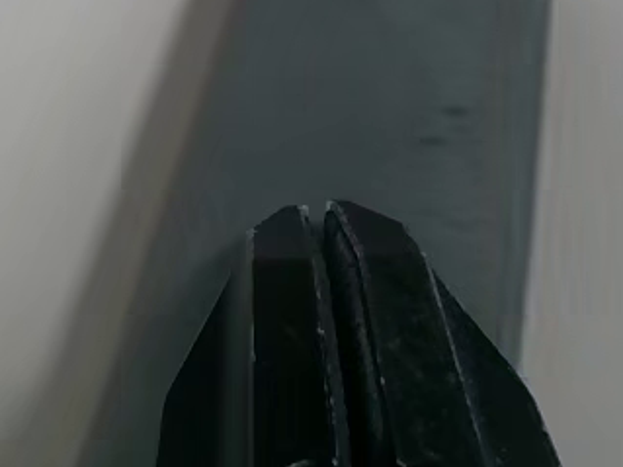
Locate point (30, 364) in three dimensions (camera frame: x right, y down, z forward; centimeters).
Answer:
(-4.8, 2.2, 12.9)

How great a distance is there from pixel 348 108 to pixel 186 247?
0.031m

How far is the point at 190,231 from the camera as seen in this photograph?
104 mm

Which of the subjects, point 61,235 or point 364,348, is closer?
point 364,348

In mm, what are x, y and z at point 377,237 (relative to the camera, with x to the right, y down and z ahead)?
(7, 0, 80)

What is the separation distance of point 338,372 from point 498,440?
1.4cm

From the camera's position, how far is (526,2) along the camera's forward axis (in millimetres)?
127

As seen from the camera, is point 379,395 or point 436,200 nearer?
point 379,395

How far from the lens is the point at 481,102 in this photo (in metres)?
0.116

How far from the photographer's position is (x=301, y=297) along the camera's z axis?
0.072 meters

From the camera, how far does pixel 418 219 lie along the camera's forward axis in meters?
0.106

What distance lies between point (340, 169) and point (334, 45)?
0.072 feet

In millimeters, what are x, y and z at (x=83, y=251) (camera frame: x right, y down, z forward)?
(-42, 3, 139)

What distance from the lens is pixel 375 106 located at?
113mm

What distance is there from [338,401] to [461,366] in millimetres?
12

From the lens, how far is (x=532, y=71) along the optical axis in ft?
0.419

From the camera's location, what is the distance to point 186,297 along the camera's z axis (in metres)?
0.100

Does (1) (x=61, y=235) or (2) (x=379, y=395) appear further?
(1) (x=61, y=235)

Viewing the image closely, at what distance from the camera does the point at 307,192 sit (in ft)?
0.347

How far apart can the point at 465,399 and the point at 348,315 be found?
1.3cm

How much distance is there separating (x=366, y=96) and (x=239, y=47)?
2.2 cm
